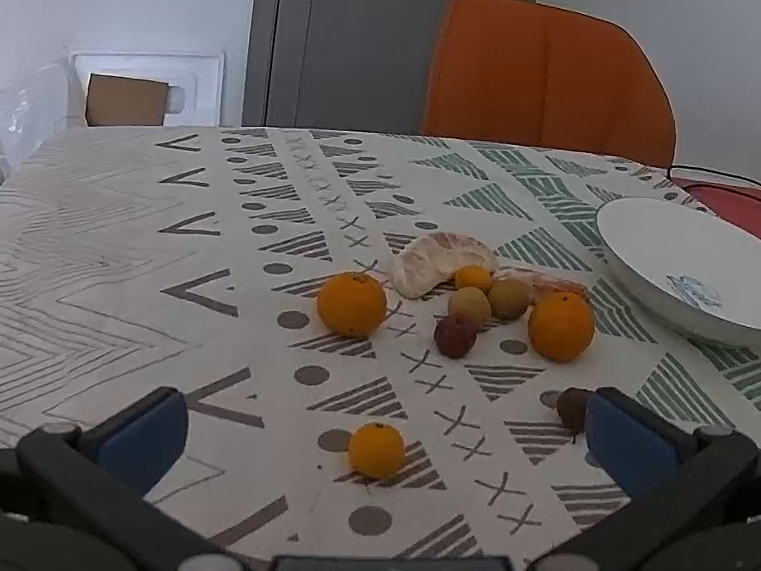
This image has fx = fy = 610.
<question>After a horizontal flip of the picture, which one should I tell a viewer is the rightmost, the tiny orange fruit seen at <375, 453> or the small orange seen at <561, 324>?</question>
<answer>the tiny orange fruit</answer>
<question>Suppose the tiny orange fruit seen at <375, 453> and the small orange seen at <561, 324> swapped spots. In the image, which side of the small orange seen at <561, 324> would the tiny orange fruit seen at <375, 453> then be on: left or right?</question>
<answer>right</answer>
